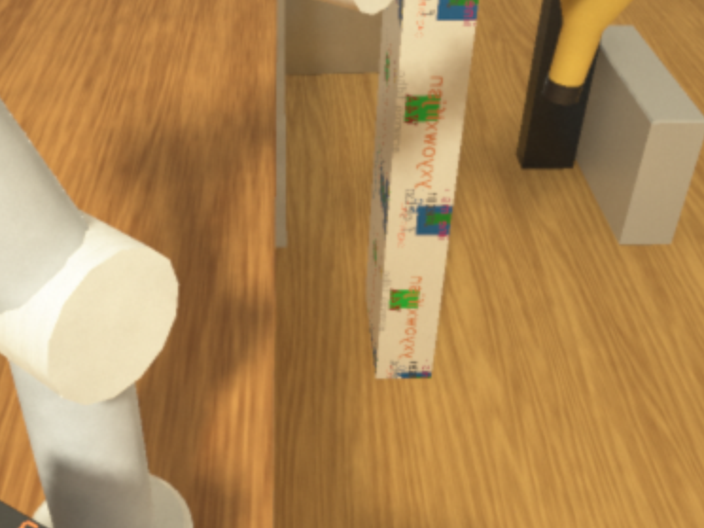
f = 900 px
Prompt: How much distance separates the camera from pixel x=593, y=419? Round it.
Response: Along the camera's viewing axis, pixel x=593, y=419 is 1.6 m out.

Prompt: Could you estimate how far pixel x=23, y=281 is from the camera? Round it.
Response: The distance between the lens and pixel x=23, y=281 is 0.3 m.

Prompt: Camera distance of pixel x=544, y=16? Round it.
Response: Pixel x=544, y=16 has a depth from the camera of 2.0 m.

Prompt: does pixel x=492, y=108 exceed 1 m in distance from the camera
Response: Yes

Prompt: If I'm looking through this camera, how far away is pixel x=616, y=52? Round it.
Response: Pixel x=616, y=52 sits 2.0 m from the camera.

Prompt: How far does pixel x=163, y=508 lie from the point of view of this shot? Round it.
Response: The camera depth at pixel x=163, y=508 is 0.5 m.

